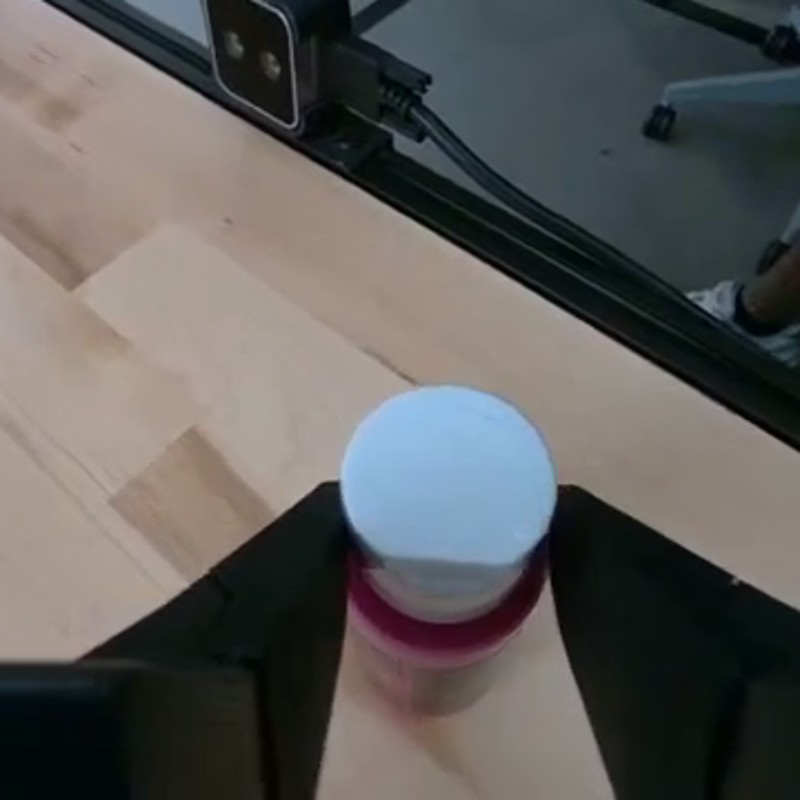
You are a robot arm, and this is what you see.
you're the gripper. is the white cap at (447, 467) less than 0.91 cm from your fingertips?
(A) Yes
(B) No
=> (B) No
